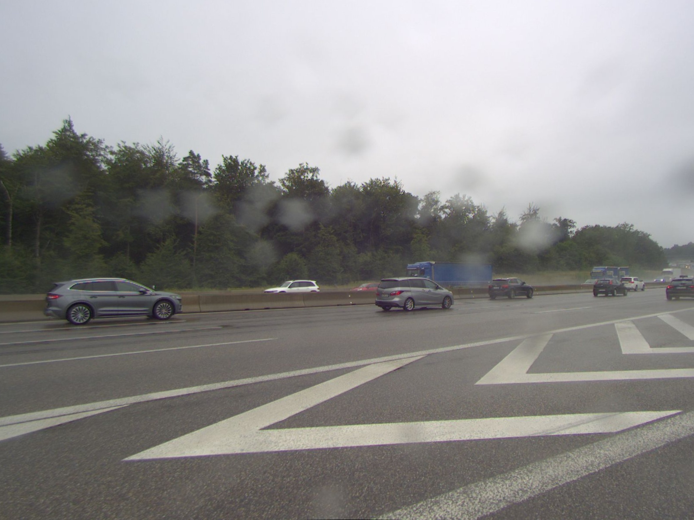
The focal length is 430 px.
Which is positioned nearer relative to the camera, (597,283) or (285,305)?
(285,305)

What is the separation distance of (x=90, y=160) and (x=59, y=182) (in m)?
8.61

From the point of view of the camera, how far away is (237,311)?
22.4 meters

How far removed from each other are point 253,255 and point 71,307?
59.7 m

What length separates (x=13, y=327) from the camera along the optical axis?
13299mm

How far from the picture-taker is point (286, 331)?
11.5m

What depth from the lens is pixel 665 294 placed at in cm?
2719

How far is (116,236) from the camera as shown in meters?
78.5

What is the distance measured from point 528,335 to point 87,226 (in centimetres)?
6617

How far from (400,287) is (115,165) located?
74489 mm

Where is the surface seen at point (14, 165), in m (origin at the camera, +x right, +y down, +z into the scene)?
(-59.84, -16.39, 78.32)

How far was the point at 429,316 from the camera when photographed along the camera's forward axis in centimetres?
1545

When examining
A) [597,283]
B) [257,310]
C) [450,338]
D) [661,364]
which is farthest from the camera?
[597,283]

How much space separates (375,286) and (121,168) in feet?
244

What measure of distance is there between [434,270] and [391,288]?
3665 cm

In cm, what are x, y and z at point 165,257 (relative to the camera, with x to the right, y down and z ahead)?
(-2782, -43, 6592)

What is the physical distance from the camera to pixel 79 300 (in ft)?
49.8

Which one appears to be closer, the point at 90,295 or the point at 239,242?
the point at 90,295

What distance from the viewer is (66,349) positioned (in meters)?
14.8

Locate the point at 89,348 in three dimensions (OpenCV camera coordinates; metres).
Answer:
(-9.08, 3.00, 15.23)

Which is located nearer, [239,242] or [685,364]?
[685,364]

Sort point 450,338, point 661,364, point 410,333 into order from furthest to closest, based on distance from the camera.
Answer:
1. point 410,333
2. point 450,338
3. point 661,364

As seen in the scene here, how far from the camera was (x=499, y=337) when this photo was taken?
9.58 meters
